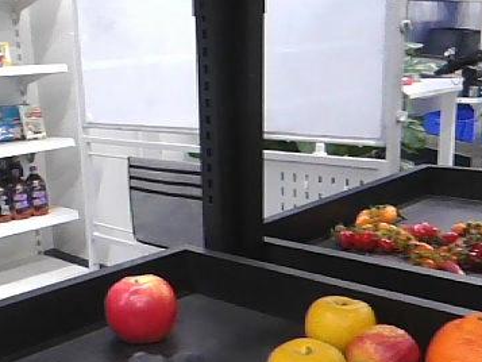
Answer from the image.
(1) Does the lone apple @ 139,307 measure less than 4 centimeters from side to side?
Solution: No.
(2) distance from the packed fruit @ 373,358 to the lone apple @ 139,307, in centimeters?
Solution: 29.0
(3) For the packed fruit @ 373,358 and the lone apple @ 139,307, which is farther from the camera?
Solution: lone apple
